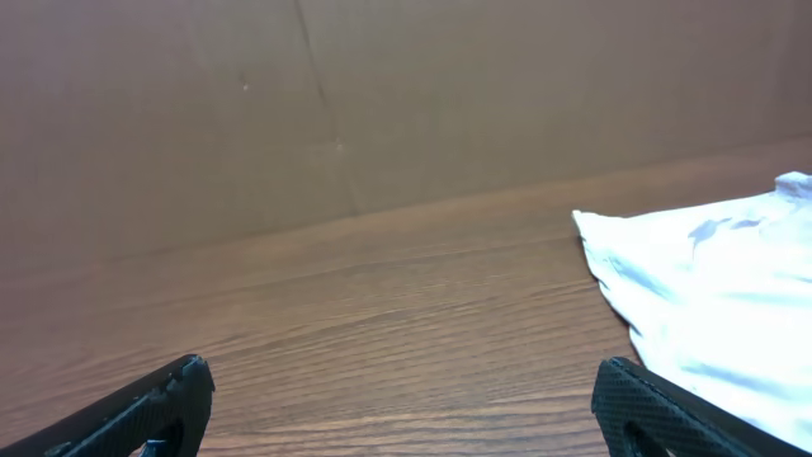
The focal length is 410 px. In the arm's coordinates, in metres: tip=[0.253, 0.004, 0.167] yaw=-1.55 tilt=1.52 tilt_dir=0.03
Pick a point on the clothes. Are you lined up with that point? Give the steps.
Clothes: at (723, 298)
Going straight down, the gripper lands: below the image
Error right in the image ~ 0.222 m
Error up in the image ~ 0.192 m
Image right, in the arm's axes = (cos(yaw), sin(yaw)) = (cos(-1.55), sin(-1.55)) = (0.021, -1.000)
Image up, in the arm's axes = (-sin(yaw), cos(yaw)) = (1.000, 0.021)
Move = error right * image right + error up * image up = 0.222 * (0.021, -1.000) + 0.192 * (1.000, 0.021) = (0.197, -0.218) m
New position = tip + move = (0.253, 0.004) + (0.197, -0.218) = (0.450, -0.214) m
Length of the move = sqrt(0.197**2 + (-0.218)**2) = 0.294 m
Lined up (within 0.02 m)? 0.294 >= 0.02, so no
